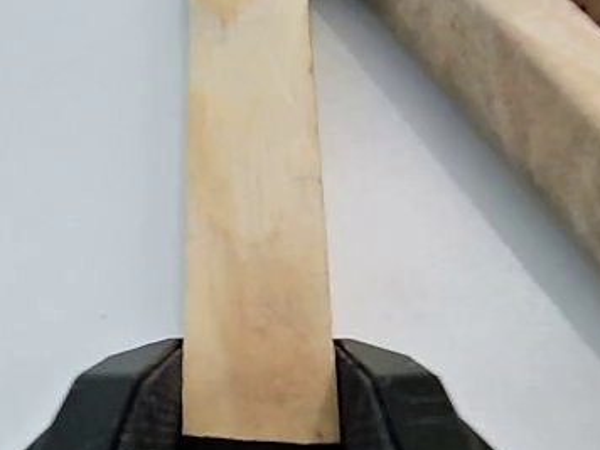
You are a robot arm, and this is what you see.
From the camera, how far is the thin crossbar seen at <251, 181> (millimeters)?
Its depth is about 103 millimeters.
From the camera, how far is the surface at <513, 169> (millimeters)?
Its depth is about 120 millimeters.
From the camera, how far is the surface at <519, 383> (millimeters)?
Its depth is about 99 millimeters.
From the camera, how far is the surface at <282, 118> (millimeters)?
Its depth is about 109 millimeters.
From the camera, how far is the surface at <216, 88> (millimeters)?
Its depth is about 113 millimeters.
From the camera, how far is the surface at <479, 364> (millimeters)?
Its depth is about 101 millimeters.
